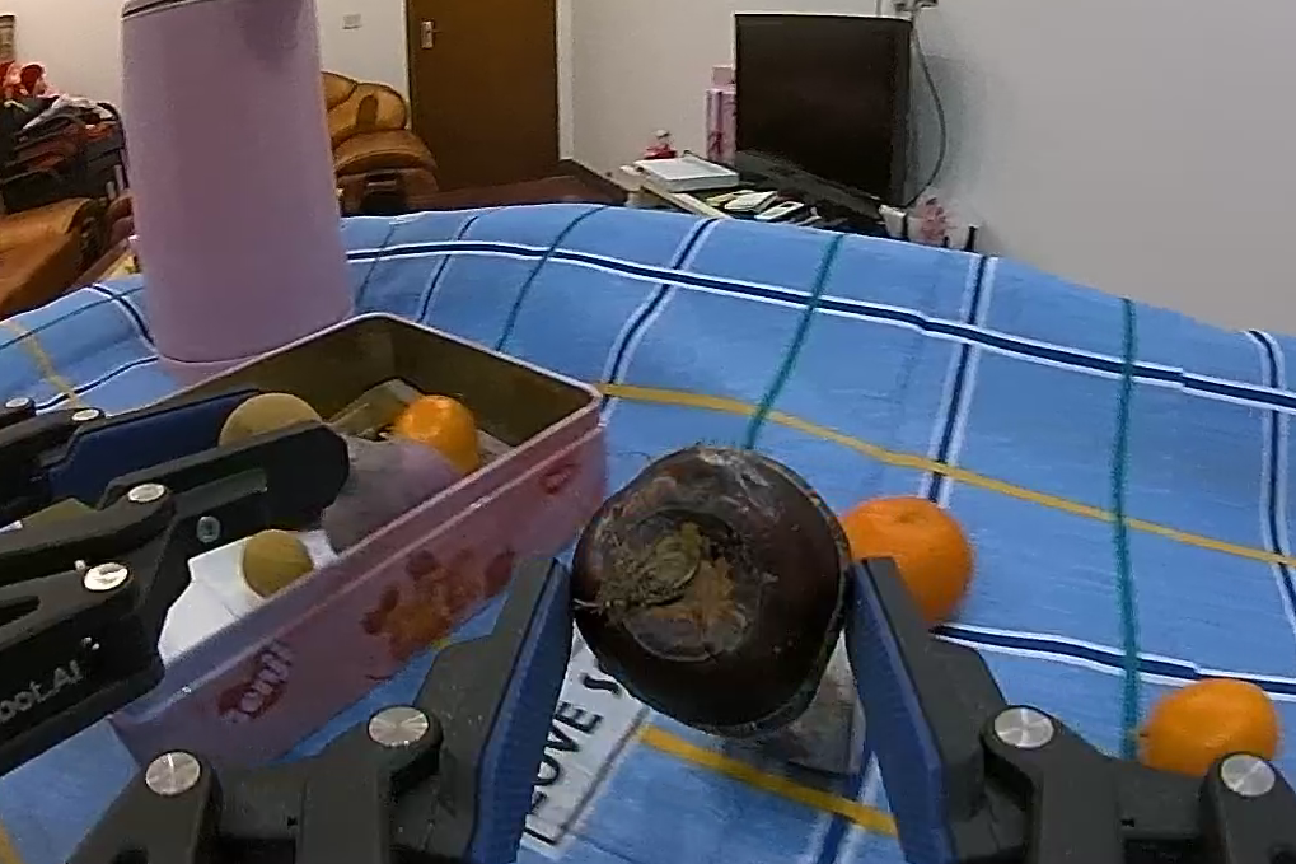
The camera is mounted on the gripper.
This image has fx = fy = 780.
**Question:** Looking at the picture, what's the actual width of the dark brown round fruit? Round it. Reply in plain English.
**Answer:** Approximately 4 centimeters.

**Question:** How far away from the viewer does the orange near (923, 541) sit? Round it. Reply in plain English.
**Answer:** Looks like 23 centimeters.

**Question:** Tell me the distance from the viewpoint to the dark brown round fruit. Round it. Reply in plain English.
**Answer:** Close to 11 centimeters.

